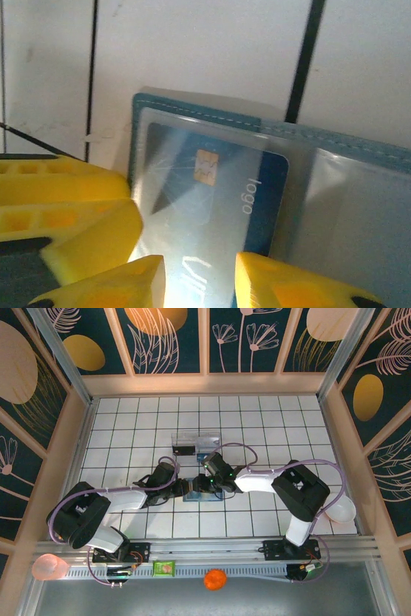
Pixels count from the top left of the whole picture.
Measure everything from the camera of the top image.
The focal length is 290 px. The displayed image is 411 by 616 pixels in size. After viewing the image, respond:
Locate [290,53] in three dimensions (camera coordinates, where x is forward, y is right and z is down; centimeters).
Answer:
(8.7, 2.5, -2.9)

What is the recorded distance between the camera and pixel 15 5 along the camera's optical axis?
173mm

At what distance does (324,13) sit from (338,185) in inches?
1.82

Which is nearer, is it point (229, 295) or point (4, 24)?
point (229, 295)

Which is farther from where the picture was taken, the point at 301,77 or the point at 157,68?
the point at 157,68

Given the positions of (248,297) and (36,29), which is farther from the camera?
(36,29)

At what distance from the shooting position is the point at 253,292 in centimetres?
6.7

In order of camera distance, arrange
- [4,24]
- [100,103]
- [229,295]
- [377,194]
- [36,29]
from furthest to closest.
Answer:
[4,24] → [36,29] → [100,103] → [229,295] → [377,194]

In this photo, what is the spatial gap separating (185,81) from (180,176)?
35mm

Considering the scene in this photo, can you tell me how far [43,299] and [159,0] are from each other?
0.345 ft

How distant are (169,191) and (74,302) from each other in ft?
0.17

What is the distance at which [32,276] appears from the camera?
0.07 m

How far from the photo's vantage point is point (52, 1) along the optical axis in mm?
151

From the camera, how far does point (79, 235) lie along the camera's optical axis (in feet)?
0.28

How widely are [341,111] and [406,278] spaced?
1.70 inches

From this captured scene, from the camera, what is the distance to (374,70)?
0.08 meters

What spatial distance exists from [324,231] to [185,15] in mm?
85

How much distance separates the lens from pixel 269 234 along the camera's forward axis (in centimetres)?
8.7

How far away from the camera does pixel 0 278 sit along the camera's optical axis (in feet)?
0.23

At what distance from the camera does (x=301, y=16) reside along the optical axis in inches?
3.31

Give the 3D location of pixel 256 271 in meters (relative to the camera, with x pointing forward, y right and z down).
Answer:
(0.076, 0.013, 0.031)

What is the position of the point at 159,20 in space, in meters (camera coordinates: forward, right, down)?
(0.112, -0.018, -0.051)

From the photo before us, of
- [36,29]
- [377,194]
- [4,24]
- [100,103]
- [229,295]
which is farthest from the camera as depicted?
[4,24]
